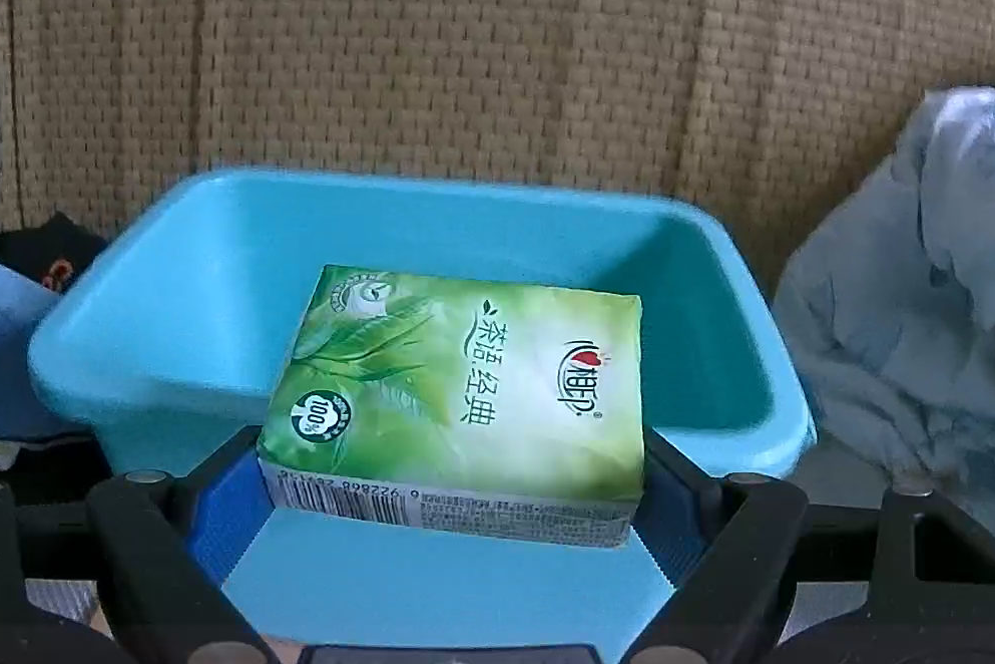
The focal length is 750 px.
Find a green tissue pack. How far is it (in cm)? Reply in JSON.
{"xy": [454, 394], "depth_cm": 12.0}
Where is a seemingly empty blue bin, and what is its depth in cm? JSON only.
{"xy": [164, 304], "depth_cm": 29.9}
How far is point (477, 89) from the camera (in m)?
0.475
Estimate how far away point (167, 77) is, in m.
0.484
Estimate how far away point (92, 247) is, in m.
0.459
